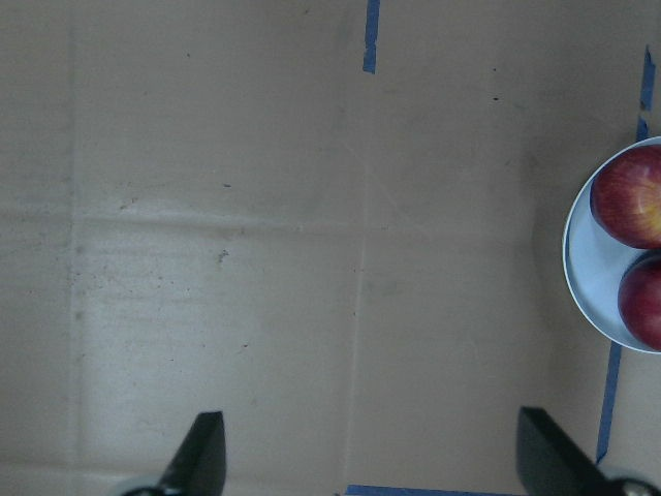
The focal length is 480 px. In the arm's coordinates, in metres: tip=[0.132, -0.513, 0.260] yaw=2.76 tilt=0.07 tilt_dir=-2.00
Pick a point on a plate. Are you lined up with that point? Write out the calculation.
Plate: at (595, 258)
Spot straight below the gripper: (348, 306)
Offset right in the picture ≈ 0.207 m
Offset up in the picture ≈ 0.037 m
Picture right, in the arm's axes = (cos(yaw), sin(yaw)) = (cos(2.76), sin(2.76)) = (-0.928, 0.372)
Picture up, in the arm's axes = (-sin(yaw), cos(yaw)) = (-0.372, -0.928)
Move = offset right · picture right + offset up · picture up = 0.207 · (-0.928, 0.372) + 0.037 · (-0.372, -0.928) = (-0.206, 0.043) m
Goal = tip + move = (0.132, -0.513) + (-0.206, 0.043) = (-0.074, -0.470) m
Distance to move = √((-0.206)² + 0.043²) = 0.210 m
Lined up (within 0.02 m)? 0.210 ≥ 0.02, so no
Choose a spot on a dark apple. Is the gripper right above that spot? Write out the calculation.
Dark apple: at (625, 193)
Spot straight below the gripper: (348, 306)
Offset right in the picture ≈ 0.199 m
Offset up in the picture ≈ 0.086 m
Picture right, in the arm's axes = (cos(yaw), sin(yaw)) = (cos(2.76), sin(2.76)) = (-0.928, 0.372)
Picture up, in the arm's axes = (-sin(yaw), cos(yaw)) = (-0.372, -0.928)
Move = offset right · picture right + offset up · picture up = 0.199 · (-0.928, 0.372) + 0.086 · (-0.372, -0.928) = (-0.217, -0.006) m
Goal = tip + move = (0.132, -0.513) + (-0.217, -0.006) = (-0.085, -0.519) m
Distance to move = √((-0.217)² + (-0.006)²) = 0.217 m
Lined up (within 0.02 m)? 0.217 ≥ 0.02, so no
